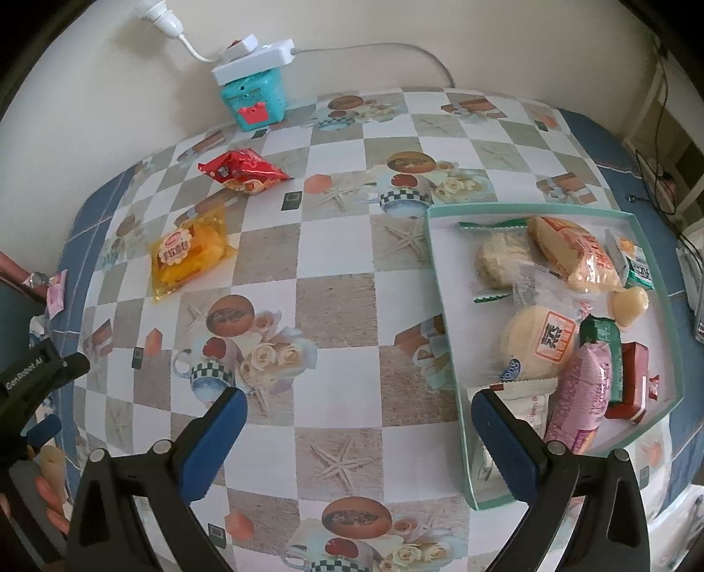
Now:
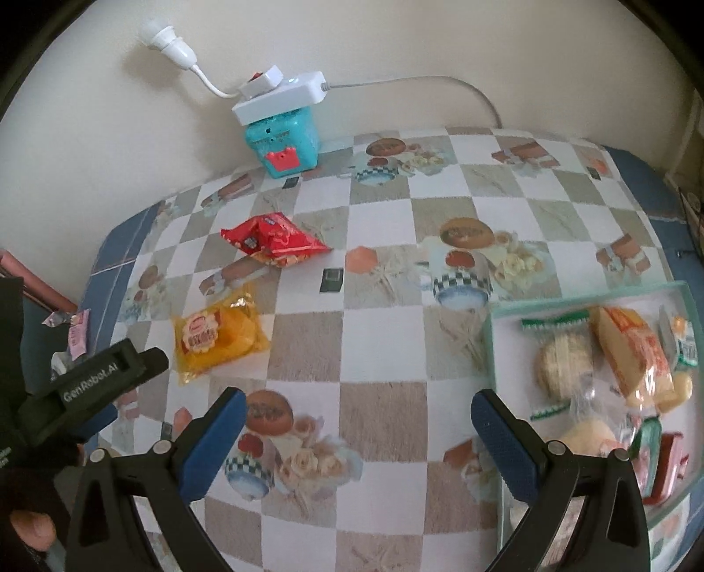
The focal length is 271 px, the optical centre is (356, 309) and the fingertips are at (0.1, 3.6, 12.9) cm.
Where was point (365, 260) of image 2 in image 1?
[321, 183]
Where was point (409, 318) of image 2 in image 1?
[358, 224]
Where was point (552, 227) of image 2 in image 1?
[493, 160]
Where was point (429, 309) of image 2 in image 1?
[375, 217]
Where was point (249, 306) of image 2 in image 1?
[219, 223]
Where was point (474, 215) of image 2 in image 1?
[420, 150]
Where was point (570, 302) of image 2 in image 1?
[505, 207]
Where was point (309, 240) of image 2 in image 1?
[274, 169]
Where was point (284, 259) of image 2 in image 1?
[251, 184]
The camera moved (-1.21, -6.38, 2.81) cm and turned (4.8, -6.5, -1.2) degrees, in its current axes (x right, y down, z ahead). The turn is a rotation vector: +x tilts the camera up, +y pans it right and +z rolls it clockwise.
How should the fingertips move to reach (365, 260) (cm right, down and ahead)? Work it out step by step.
Same point in image 1: (321, 183)
Lens distortion: too large to triangulate
Estimated depth ≈ 24.3 cm
Right of the camera = (x - centre x) * depth / focal length = (365 - 356) * 24.3 / 271 = 0.8 cm
Down from the camera = (y - centre y) * depth / focal length = (260 - 309) * 24.3 / 271 = -4.4 cm
From the fingertips = (right, down, depth) - fingertips = (0.8, -4.4, 24.3) - (0.1, 3.6, 12.9) = (0.7, -8.0, 11.4) cm
Between the fingers? no
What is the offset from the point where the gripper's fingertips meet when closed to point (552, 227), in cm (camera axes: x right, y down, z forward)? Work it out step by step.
Same point in image 1: (493, 160)
Lens distortion: too large to triangulate
Estimated depth ≈ 21.5 cm
Right of the camera ≈ 20.1 cm
Down from the camera ≈ -8.5 cm
From the fingertips = (right, down, depth) - fingertips = (20.1, -8.5, 21.5) - (0.1, 3.6, 12.9) = (20.0, -12.1, 8.6) cm
Between the fingers? no
